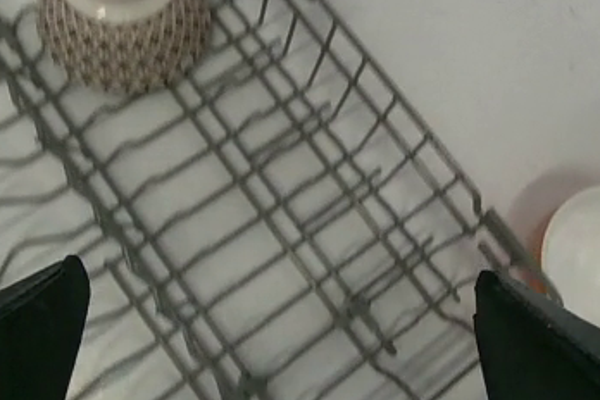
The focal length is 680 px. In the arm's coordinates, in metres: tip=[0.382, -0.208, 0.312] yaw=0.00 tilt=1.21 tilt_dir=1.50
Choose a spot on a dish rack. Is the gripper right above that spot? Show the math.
Dish rack: at (283, 240)
Going straight down, the gripper lands at: (212, 372)
Error right in the image ~ 0.042 m
Error up in the image ~ 0.085 m
Image right, in the arm's axes = (cos(yaw), sin(yaw)) = (cos(0.00), sin(0.00)) = (1.000, 0.000)
Image up, in the arm's axes = (-sin(yaw), cos(yaw)) = (0.000, 1.000)
Move = error right * image right + error up * image up = 0.042 * (1.000, 0.000) + 0.085 * (0.000, 1.000) = (0.042, 0.085) m
Target = tip + move = (0.382, -0.208) + (0.042, 0.085) = (0.424, -0.123) m
Distance to move = sqrt(0.042**2 + 0.085**2) = 0.095 m
Lined up (within 0.02 m)? 0.095 >= 0.02, so no
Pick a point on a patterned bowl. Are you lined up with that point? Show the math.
Patterned bowl: at (123, 11)
Going straight down, the gripper lands at: (212, 372)
Error right in the image ~ -0.068 m
Error up in the image ~ 0.206 m
Image right, in the arm's axes = (cos(yaw), sin(yaw)) = (cos(0.00), sin(0.00)) = (1.000, 0.000)
Image up, in the arm's axes = (-sin(yaw), cos(yaw)) = (0.000, 1.000)
Move = error right * image right + error up * image up = -0.068 * (1.000, 0.000) + 0.206 * (0.000, 1.000) = (-0.068, 0.206) m
Target = tip + move = (0.382, -0.208) + (-0.068, 0.206) = (0.314, -0.002) m
Distance to move = sqrt((-0.068)**2 + 0.206**2) = 0.217 m
Lined up (within 0.02 m)? 0.217 >= 0.02, so no
